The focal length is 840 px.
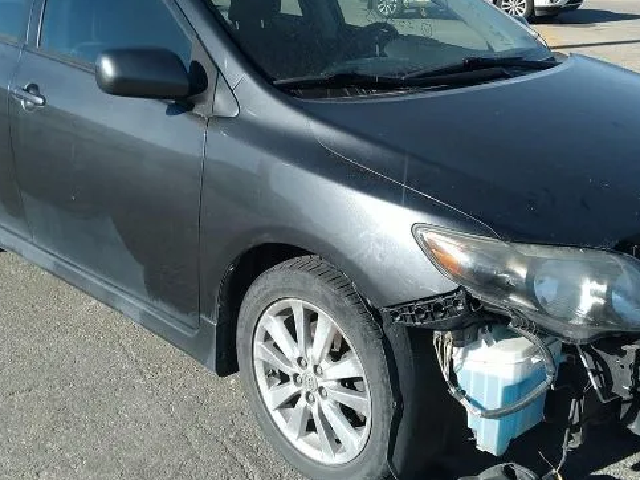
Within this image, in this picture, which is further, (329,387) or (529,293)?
(329,387)

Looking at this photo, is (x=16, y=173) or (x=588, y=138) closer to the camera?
(x=588, y=138)

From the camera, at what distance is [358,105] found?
274 centimetres

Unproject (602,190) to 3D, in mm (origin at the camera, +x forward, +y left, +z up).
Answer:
(2405, -827, 145)

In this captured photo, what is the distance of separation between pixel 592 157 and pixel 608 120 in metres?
0.39

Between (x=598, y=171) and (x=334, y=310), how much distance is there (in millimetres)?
902

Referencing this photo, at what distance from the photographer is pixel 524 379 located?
7.49 ft

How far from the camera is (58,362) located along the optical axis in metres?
3.63

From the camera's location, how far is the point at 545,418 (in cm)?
241

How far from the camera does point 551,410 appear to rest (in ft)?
7.87

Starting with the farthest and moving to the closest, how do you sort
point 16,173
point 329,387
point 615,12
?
point 615,12 > point 16,173 > point 329,387

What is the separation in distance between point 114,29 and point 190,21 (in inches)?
18.7

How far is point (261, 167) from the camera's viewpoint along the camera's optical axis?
8.63 feet

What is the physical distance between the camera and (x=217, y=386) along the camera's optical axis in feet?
11.2

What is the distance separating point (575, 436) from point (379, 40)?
173cm

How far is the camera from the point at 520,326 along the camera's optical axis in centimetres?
226

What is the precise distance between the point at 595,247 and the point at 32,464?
2.01 meters

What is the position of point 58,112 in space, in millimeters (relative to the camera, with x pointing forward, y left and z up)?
(3365, 1033, 508)

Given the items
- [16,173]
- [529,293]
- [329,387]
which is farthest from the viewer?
[16,173]

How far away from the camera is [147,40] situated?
3147 mm

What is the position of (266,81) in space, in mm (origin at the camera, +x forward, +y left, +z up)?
(2787, 175, 528)

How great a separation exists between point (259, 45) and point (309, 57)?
0.19 metres

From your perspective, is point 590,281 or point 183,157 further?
point 183,157
